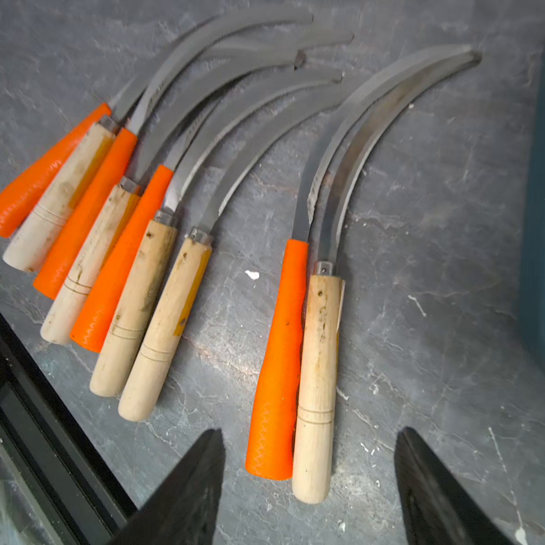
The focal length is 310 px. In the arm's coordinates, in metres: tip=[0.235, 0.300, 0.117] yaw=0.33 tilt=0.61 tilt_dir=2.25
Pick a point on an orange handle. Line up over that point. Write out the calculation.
Orange handle: at (273, 417)
Going straight down, the gripper lands at: (350, 372)
Gap right in the picture ≈ -0.048 m
Gap up in the picture ≈ -0.025 m
Picture right, in the arm's axes = (cos(yaw), sin(yaw)) = (cos(0.33), sin(0.33)) = (0.946, 0.324)
Picture up, in the arm's axes = (-sin(yaw), cos(yaw)) = (-0.324, 0.946)
Move = gap right * picture right + gap up * picture up = -0.048 * (0.946, 0.324) + (-0.025) * (-0.324, 0.946) = (-0.037, -0.039) m
New position = tip + move = (0.235, 0.300) + (-0.037, -0.039) = (0.198, 0.261) m
Distance to move = sqrt((-0.037)^2 + (-0.039)^2) = 0.054 m
Lined up to begin with (within 0.02 m)? 0.054 >= 0.02, so no
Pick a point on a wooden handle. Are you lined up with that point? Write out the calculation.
Wooden handle: at (315, 415)
Going straight down, the gripper lands at: (350, 372)
Gap right in the picture ≈ -0.019 m
Gap up in the picture ≈ -0.021 m
Picture right, in the arm's axes = (cos(yaw), sin(yaw)) = (cos(0.33), sin(0.33)) = (0.946, 0.324)
Picture up, in the arm's axes = (-sin(yaw), cos(yaw)) = (-0.324, 0.946)
Move = gap right * picture right + gap up * picture up = -0.019 * (0.946, 0.324) + (-0.021) * (-0.324, 0.946) = (-0.011, -0.026) m
New position = tip + move = (0.235, 0.300) + (-0.011, -0.026) = (0.224, 0.274) m
Distance to move = sqrt((-0.011)^2 + (-0.026)^2) = 0.028 m
Lined up (within 0.02 m)? 0.028 >= 0.02, so no
